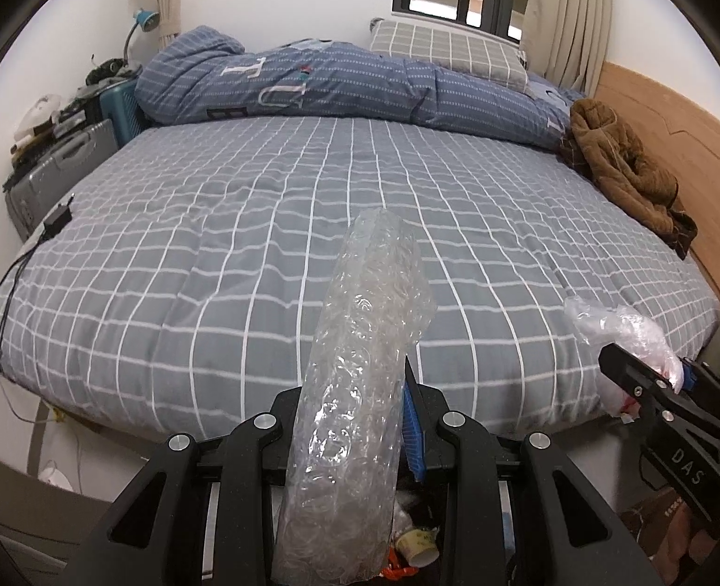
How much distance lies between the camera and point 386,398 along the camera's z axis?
0.265ft

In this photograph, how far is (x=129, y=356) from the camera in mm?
201

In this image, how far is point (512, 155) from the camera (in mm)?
718

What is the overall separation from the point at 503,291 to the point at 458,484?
0.878 feet

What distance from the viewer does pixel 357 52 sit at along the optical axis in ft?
2.173

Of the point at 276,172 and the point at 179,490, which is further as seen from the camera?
the point at 276,172

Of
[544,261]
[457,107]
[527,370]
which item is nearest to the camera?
[527,370]

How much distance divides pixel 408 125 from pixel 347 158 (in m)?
0.417

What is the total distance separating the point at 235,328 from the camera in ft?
0.743

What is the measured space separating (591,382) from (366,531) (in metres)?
0.315

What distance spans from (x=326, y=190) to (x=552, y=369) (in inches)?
14.67

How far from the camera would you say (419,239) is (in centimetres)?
33.8

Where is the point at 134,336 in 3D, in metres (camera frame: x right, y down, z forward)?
(-0.217, 0.040, 0.211)

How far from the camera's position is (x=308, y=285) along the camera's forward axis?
0.893 feet

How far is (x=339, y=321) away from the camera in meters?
0.089

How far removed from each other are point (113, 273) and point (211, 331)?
0.604 feet

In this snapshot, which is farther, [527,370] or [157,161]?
[157,161]

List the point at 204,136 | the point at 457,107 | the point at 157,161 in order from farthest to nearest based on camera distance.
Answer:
1. the point at 457,107
2. the point at 204,136
3. the point at 157,161

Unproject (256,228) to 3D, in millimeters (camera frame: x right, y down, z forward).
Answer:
(-122, -76, 319)

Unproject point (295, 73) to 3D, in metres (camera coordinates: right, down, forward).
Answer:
(-0.192, -0.663, 0.665)

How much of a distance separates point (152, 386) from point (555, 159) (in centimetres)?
127.5

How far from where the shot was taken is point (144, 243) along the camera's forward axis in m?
0.292

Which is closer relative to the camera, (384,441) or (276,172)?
(384,441)
